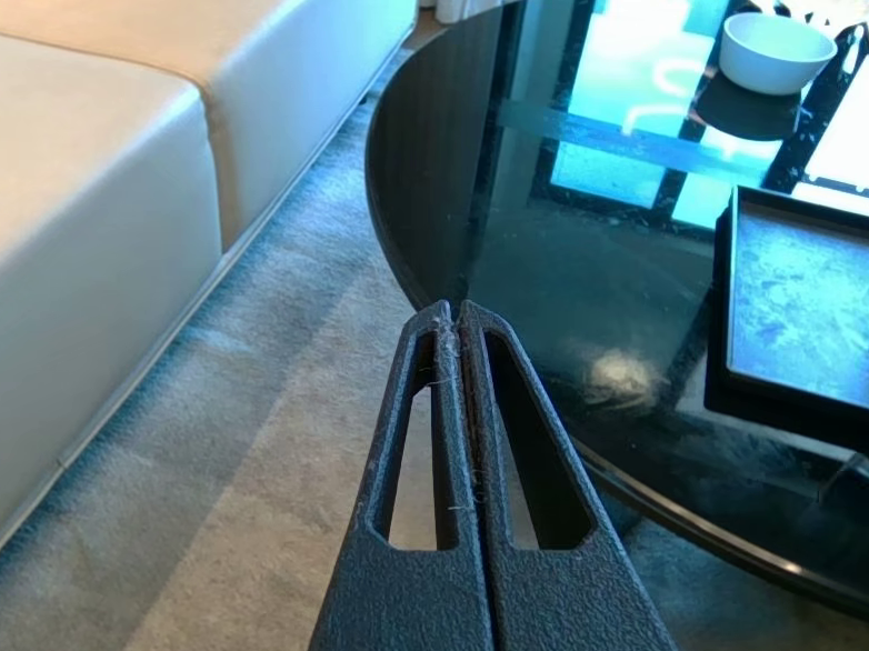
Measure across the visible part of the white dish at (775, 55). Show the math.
Actual span ≈ 10.8 cm
Endpoints: (722, 42), (821, 67)
Span in pixels = √((821 − 722)² + (67 − 42)²) = 102 px
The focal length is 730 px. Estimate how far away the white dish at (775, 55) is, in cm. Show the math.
Distance = focal length × actual span ÷ span in pixels = 730 × 10.8 ÷ 102 = 77.3 cm
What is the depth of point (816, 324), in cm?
55.0
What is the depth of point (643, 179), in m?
0.687
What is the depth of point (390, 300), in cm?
118.9
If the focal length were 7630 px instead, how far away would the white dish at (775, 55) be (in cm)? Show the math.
Distance = focal length × actual span ÷ span in pixels = 7630 × 10.8 ÷ 102 = 807.9 cm
